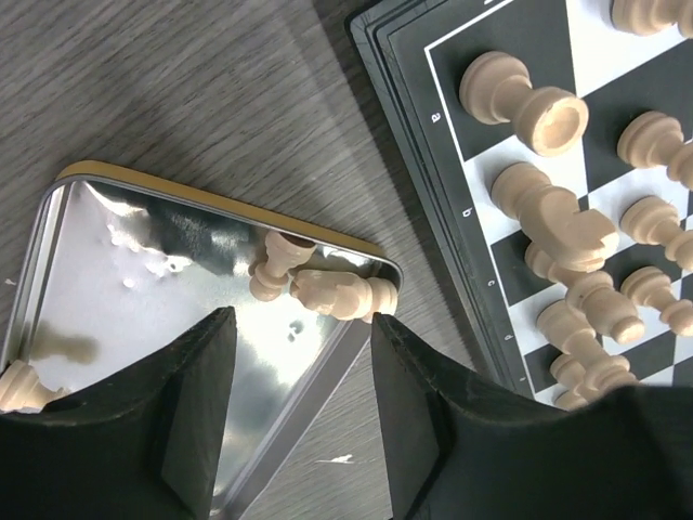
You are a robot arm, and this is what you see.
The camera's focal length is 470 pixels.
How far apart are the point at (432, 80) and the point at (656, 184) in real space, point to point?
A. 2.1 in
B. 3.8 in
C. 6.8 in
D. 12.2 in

B.

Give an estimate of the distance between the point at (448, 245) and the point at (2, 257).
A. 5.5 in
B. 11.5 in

A.

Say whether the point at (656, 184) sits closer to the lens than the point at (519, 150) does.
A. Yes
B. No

B.

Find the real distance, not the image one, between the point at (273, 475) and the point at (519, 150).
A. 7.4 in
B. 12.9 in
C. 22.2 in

A.

